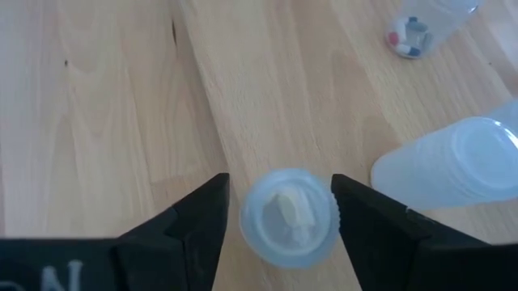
<question>Which way and how far, horizontally and vertically, to line the fingers up with the white bottle at (450,170) (inches)?</question>
<answer>2.5 to the right, then 0.5 up</answer>
<question>How far is the white bottle at (450,170) from where the picture was taken (inches)?</question>
<answer>3.9</answer>
